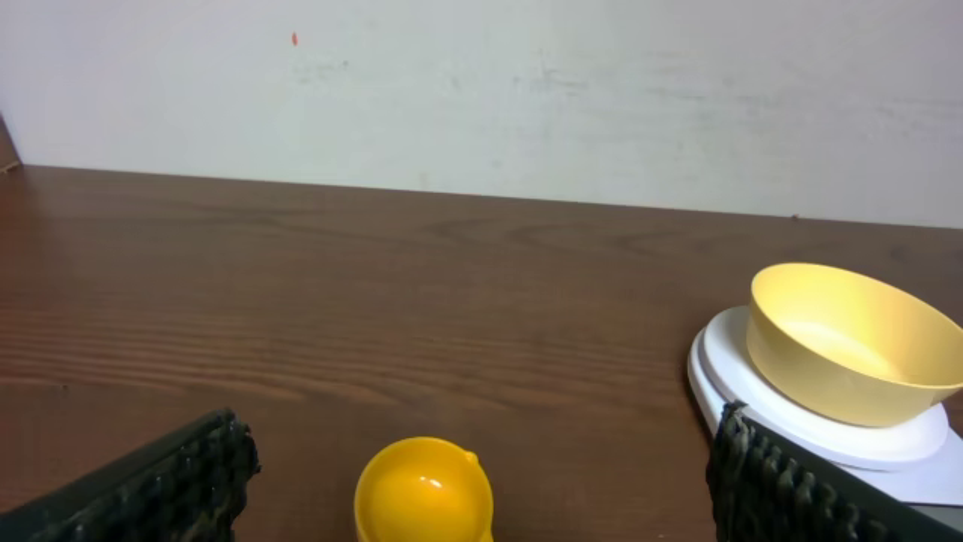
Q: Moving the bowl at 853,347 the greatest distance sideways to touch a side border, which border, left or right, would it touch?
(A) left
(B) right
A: (A)
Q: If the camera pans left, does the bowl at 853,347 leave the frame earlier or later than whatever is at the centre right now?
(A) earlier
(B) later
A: (A)
